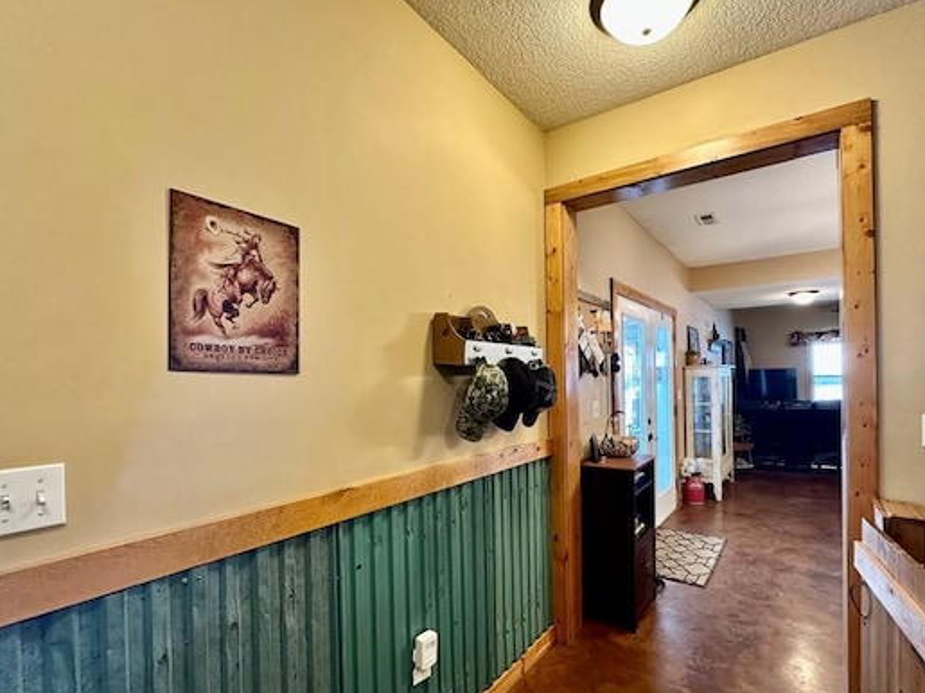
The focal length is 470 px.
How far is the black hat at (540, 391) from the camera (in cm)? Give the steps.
Edges: (539, 362), (531, 426)
Actual span ≈ 28.1 cm
Span in pixels = √((539 - 531)² + (426 - 362)²) = 64 px
Depth = focal length · actual span / span in pixels = 470 · 28.1 / 64 = 206.4 cm
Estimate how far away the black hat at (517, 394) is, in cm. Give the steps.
Edges: (515, 357), (510, 431)
Actual span ≈ 30.7 cm
Span in pixels = √((515 - 510)² + (431 - 357)²) = 74 px
Depth = focal length · actual span / span in pixels = 470 · 30.7 / 74 = 195.0 cm
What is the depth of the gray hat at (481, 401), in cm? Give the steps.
Edges: (501, 369), (461, 438)
Actual span ≈ 30.6 cm
Span in pixels = √((501 - 461)² + (438 - 369)²) = 80 px
Depth = focal length · actual span / span in pixels = 470 · 30.6 / 80 = 179.8 cm
